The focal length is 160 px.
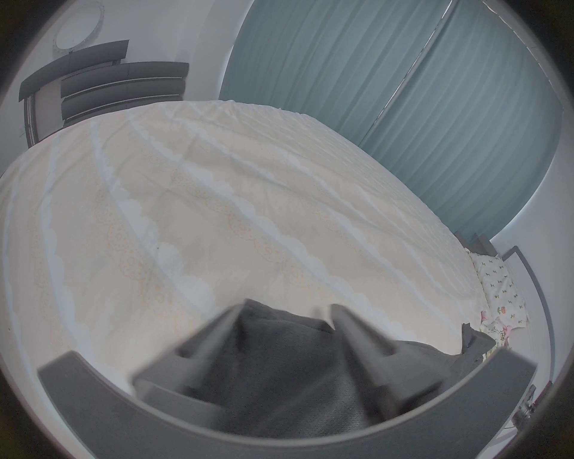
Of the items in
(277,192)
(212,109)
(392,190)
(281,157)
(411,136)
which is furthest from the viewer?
(411,136)

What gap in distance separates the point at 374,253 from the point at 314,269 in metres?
0.10

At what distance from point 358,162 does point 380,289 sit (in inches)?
20.64

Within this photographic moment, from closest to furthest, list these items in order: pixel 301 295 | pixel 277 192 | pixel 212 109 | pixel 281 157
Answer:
1. pixel 301 295
2. pixel 277 192
3. pixel 281 157
4. pixel 212 109

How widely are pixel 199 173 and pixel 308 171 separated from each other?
0.559 ft

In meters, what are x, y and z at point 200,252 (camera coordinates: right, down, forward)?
(-0.060, 0.016, 0.100)

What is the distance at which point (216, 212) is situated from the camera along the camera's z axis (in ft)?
0.41

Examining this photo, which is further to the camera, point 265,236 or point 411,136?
point 411,136

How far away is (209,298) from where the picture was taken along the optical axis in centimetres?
8.6

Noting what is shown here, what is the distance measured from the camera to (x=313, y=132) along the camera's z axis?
0.56 m

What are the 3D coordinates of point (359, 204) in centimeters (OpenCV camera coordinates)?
(12.9, -4.5, 25.8)

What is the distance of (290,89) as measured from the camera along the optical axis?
3.738 feet

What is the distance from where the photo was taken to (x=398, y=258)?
0.20 m

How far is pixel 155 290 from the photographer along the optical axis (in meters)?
0.07

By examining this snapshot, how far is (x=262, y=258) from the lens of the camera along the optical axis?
118 mm

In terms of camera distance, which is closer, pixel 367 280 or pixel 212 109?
pixel 367 280

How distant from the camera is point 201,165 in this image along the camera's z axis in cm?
15.5

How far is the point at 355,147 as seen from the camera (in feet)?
2.71

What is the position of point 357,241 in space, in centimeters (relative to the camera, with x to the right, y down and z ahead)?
(8.7, 1.4, 18.0)

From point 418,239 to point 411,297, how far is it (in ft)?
0.72

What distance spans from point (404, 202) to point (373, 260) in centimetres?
44.3

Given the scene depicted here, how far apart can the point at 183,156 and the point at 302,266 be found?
0.19 meters

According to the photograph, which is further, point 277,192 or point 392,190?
point 392,190
